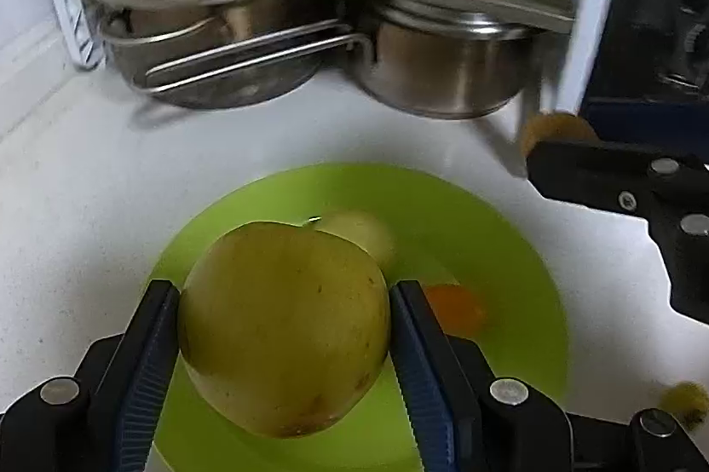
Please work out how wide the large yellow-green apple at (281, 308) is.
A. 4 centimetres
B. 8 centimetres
A
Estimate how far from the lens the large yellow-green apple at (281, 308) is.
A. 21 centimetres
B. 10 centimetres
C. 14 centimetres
B
